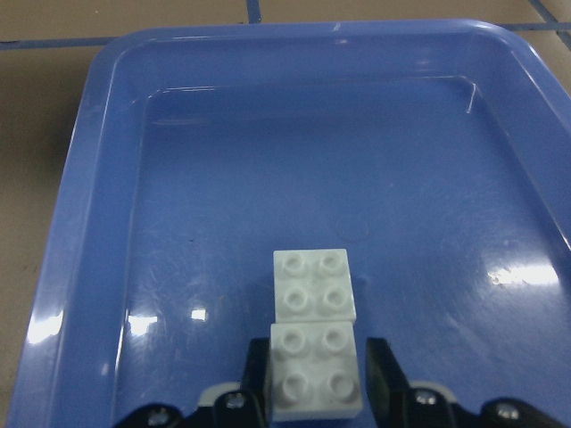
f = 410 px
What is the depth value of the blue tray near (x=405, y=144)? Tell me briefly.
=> It's 0.249 m away.
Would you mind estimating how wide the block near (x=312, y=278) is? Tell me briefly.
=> Just about 0.032 m.
